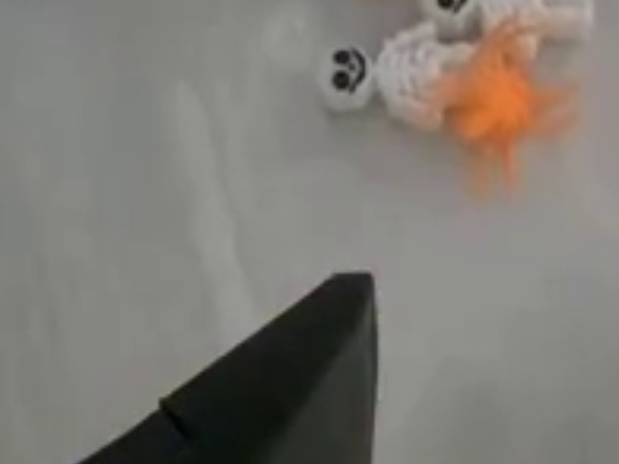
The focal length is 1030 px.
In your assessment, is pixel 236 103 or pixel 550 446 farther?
pixel 236 103

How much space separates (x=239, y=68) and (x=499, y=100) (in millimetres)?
53

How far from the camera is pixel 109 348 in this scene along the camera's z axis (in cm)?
20.2

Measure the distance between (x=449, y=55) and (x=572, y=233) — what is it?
1.62 inches

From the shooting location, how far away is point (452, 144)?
0.20 m

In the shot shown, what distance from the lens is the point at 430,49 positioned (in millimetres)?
194

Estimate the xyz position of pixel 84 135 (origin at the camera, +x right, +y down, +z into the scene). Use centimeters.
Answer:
(-4.3, -1.9, 21.2)

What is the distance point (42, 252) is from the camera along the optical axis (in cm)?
20.8

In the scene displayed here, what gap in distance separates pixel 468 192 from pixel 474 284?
0.02m

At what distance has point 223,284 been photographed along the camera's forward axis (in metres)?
0.20

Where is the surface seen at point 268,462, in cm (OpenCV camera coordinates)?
(-0.2, 1.5, 7.0)

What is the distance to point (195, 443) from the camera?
0.238 feet

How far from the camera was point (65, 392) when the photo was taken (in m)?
0.20

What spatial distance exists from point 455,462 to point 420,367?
18mm

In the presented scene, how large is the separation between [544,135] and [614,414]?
0.179ft

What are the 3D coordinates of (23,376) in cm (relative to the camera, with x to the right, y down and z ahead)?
(-5.1, 2.6, 20.3)

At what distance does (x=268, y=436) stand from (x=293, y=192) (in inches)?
5.21

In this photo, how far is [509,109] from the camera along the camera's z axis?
194 mm

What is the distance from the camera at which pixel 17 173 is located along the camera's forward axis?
0.21 m
